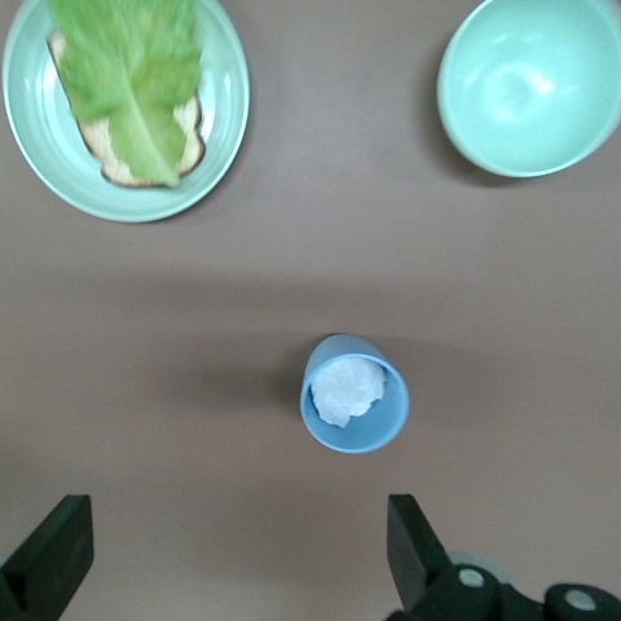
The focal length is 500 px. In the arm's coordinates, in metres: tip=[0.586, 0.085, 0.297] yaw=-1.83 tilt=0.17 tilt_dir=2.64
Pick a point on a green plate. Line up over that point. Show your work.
Green plate: at (43, 126)
Going straight down, the gripper lands at: (275, 300)
Error right in the image ≈ -0.193 m
Error up in the image ≈ 0.157 m
Image right, in the arm's axes = (cos(yaw), sin(yaw)) = (cos(-1.83), sin(-1.83)) = (-0.256, -0.967)
Image up, in the arm's axes = (-sin(yaw), cos(yaw)) = (0.967, -0.256)
Move = error right × image right + error up × image up = -0.193 × (-0.256, -0.967) + 0.157 × (0.967, -0.256) = (0.201, 0.146) m
Goal = tip + move = (0.586, 0.085) + (0.201, 0.146) = (0.787, 0.231) m
Length of the move = √(0.201² + 0.146²) = 0.248 m
Lined up before moving (within 0.02 m)? 0.248 ≥ 0.02, so no
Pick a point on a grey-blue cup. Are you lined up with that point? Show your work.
Grey-blue cup: at (368, 432)
Going straight down, the gripper lands at: (275, 300)
Error right in the image ≈ 0.076 m
Error up in the image ≈ -0.092 m
Image right, in the arm's axes = (cos(yaw), sin(yaw)) = (cos(-1.83), sin(-1.83)) = (-0.256, -0.967)
Image up, in the arm's axes = (-sin(yaw), cos(yaw)) = (0.967, -0.256)
Move = error right × image right + error up × image up = 0.076 × (-0.256, -0.967) + (-0.092) × (0.967, -0.256) = (-0.108, -0.050) m
Goal = tip + move = (0.586, 0.085) + (-0.108, -0.050) = (0.478, 0.035) m
Length of the move = √((-0.108)² + (-0.050)²) = 0.119 m
Lined up (within 0.02 m)? 0.119 ≥ 0.02, so no
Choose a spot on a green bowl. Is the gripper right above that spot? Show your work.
Green bowl: at (537, 74)
Going straight down, the gripper lands at: (275, 300)
Error right in the image ≈ 0.215 m
Error up in the image ≈ 0.185 m
Image right, in the arm's axes = (cos(yaw), sin(yaw)) = (cos(-1.83), sin(-1.83)) = (-0.256, -0.967)
Image up, in the arm's axes = (-sin(yaw), cos(yaw)) = (0.967, -0.256)
Move = error right × image right + error up × image up = 0.215 × (-0.256, -0.967) + 0.185 × (0.967, -0.256) = (0.124, -0.255) m
Goal = tip + move = (0.586, 0.085) + (0.124, -0.255) = (0.710, -0.170) m
Length of the move = √(0.124² + (-0.255)²) = 0.284 m
Lined up (within 0.02 m)? 0.284 ≥ 0.02, so no
